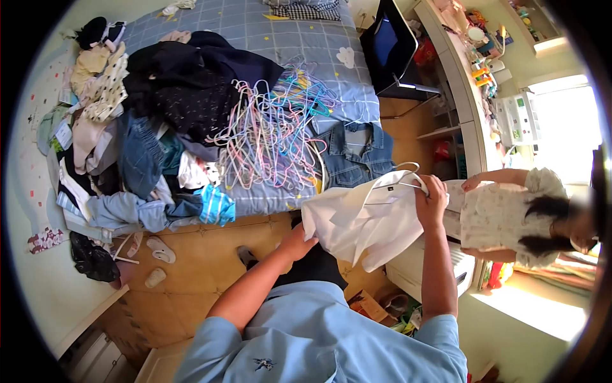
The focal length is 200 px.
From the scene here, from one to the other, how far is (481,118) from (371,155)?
2.779 ft

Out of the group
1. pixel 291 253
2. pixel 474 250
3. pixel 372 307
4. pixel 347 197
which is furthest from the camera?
pixel 372 307

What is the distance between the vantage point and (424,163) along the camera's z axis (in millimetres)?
1774

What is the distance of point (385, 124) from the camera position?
1.578 meters

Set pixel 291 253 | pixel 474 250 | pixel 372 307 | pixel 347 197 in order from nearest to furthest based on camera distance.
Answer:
pixel 347 197
pixel 291 253
pixel 474 250
pixel 372 307

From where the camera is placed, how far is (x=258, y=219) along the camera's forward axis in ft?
4.213

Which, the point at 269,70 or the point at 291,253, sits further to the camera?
the point at 269,70

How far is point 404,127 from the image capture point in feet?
5.172

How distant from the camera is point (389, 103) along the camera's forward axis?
144.0 cm

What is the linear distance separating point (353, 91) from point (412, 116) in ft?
3.227

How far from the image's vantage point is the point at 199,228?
125.3 centimetres

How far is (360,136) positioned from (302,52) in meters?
0.546

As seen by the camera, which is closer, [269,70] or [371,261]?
[269,70]

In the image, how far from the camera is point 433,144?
5.137 feet

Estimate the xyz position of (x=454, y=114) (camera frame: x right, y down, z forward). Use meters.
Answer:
(1.399, -0.743, 1.340)

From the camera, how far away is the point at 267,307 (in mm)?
386

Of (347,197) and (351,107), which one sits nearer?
(347,197)

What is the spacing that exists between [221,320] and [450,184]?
1233mm

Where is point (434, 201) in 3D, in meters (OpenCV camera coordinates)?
(0.287, 0.018, 0.369)

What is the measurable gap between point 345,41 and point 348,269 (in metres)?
1.600

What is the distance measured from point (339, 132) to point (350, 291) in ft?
4.313

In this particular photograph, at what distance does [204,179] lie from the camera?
740 millimetres

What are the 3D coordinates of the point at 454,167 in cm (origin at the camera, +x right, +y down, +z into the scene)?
(144.9, -25.3, 150.5)
